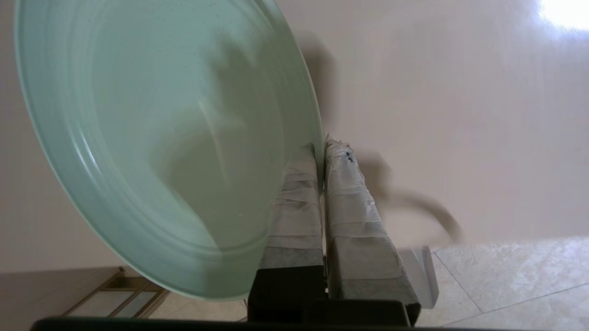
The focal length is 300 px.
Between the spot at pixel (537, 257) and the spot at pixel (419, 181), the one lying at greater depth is the spot at pixel (537, 257).
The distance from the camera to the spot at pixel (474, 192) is 20 centimetres.
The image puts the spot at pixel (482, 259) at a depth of 116 centimetres.
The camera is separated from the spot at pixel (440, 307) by 131 centimetres.
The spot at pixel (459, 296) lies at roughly 126 centimetres from the camera.
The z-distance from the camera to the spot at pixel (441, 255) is 120 centimetres.
